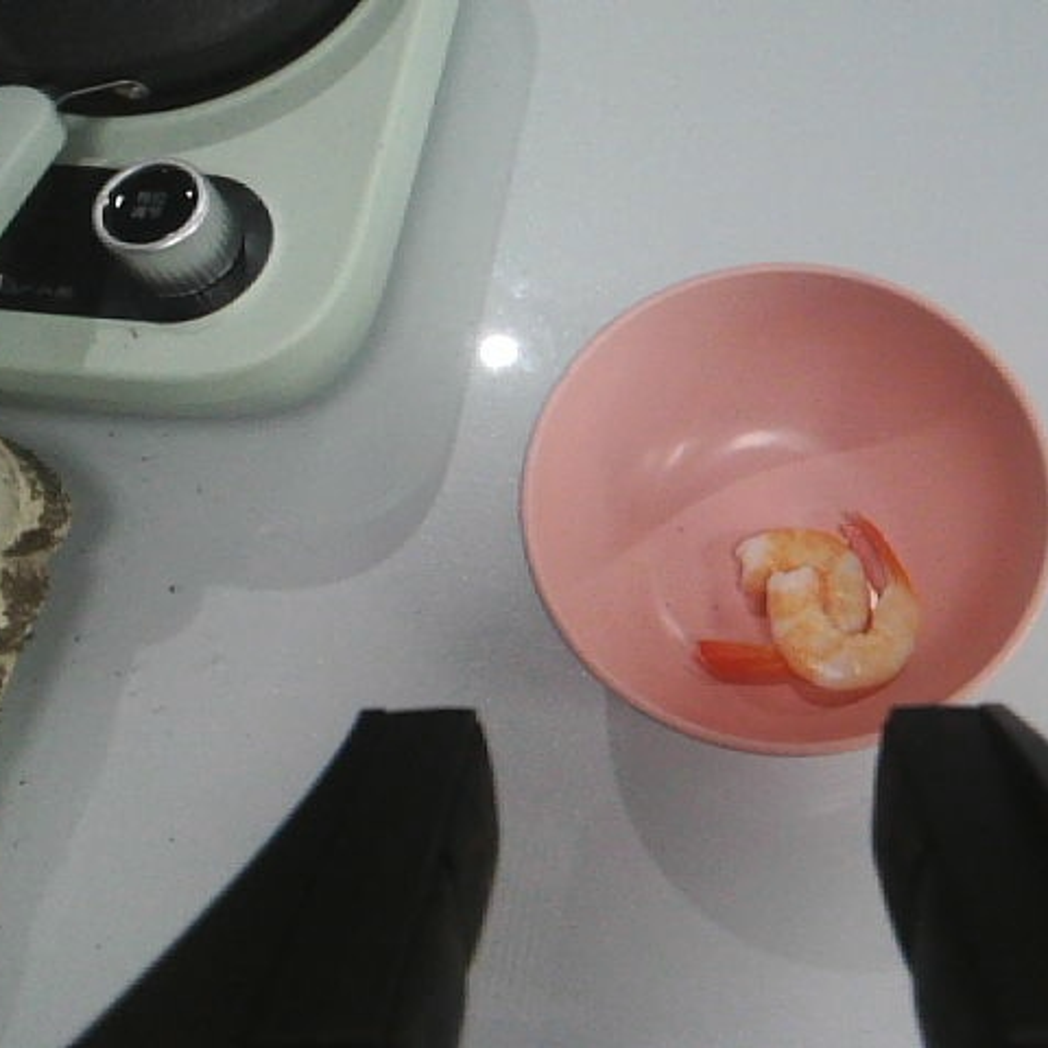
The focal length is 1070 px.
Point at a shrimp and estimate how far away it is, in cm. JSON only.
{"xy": [832, 656], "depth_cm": 29.1}
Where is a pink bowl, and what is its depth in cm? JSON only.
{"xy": [756, 398], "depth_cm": 32.1}
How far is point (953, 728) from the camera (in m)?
0.105
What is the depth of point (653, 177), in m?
0.388
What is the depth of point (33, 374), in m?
0.300
